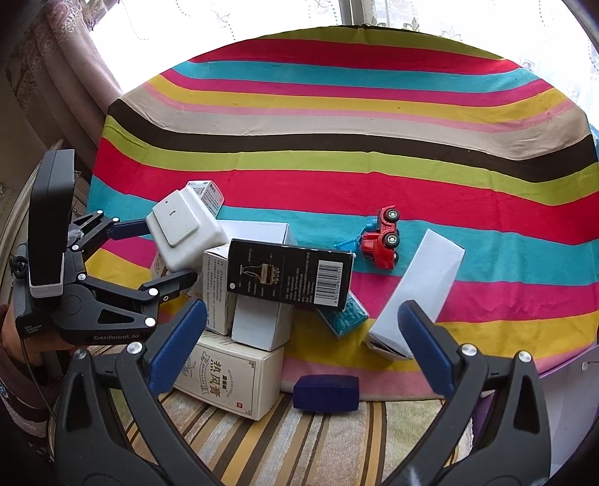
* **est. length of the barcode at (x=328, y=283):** 3 centimetres.
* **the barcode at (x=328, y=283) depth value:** 14 centimetres.
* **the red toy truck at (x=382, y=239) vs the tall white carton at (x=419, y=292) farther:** The red toy truck.
